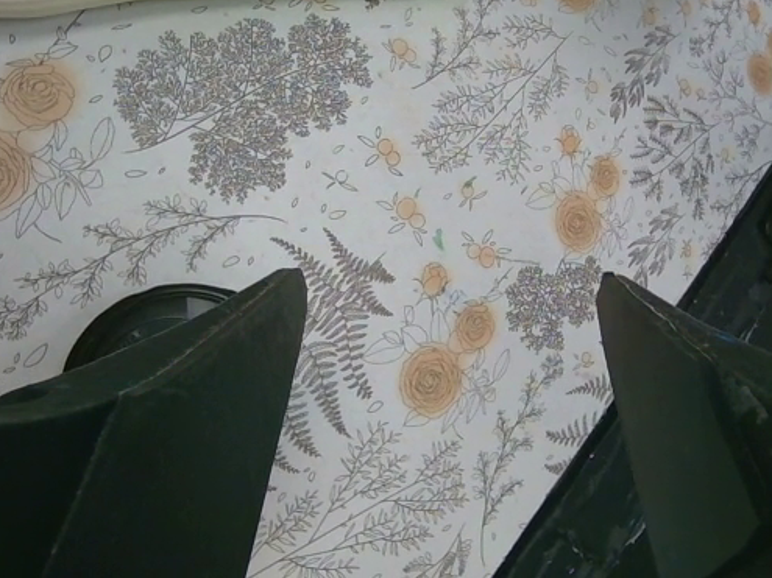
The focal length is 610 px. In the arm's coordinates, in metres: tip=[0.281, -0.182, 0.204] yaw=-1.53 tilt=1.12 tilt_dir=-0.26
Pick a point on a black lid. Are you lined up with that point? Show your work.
Black lid: at (152, 312)
Where the gripper would land if it went straight down: (264, 298)
Gap right in the image ≈ -0.051 m
Gap up in the image ≈ -0.007 m
Image right, in the arm's axes = (cos(yaw), sin(yaw)) = (cos(-1.53), sin(-1.53)) = (0.041, -0.999)
Image up, in the arm's axes = (-sin(yaw), cos(yaw)) = (0.999, 0.041)
Move = gap right × image right + gap up × image up = -0.051 × (0.041, -0.999) + (-0.007) × (0.999, 0.041) = (-0.009, 0.051) m
Goal = tip + move = (0.281, -0.182) + (-0.009, 0.051) = (0.272, -0.131) m
Length of the move = √((-0.009)² + 0.051²) = 0.052 m
Lined up (within 0.02 m)? 0.052 ≥ 0.02, so no
